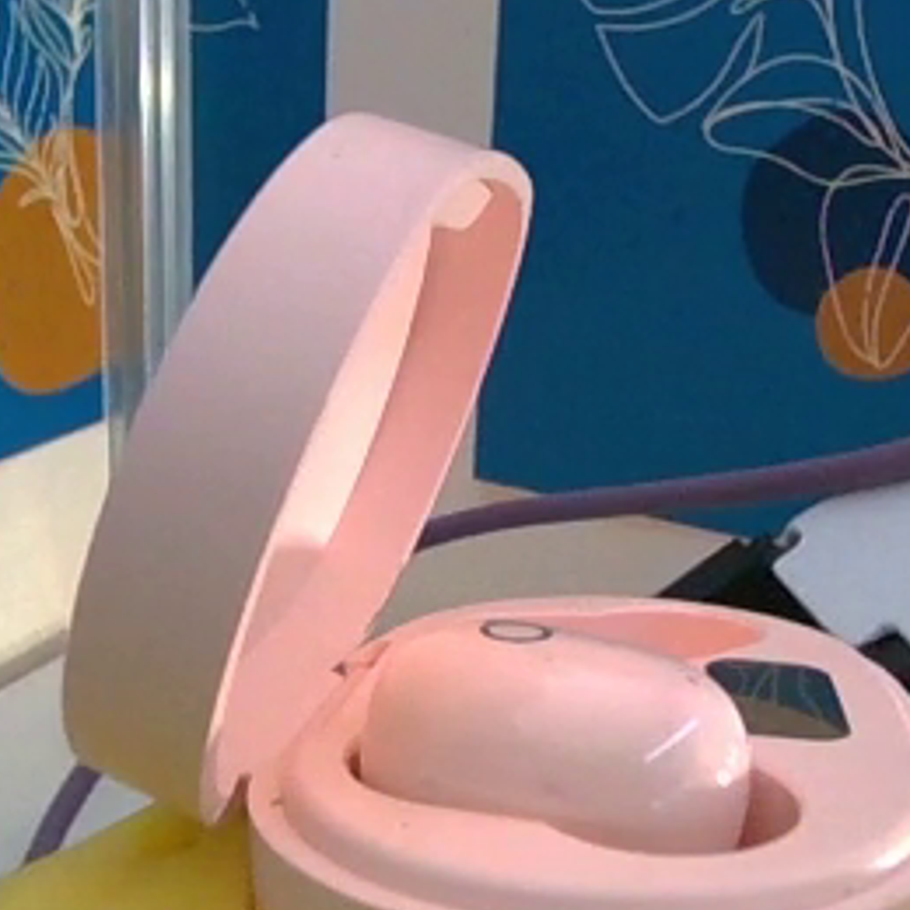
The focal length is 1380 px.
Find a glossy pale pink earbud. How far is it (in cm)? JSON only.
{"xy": [603, 740], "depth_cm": 6.7}
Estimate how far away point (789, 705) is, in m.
0.083
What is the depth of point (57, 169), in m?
0.822
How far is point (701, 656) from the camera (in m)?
0.092
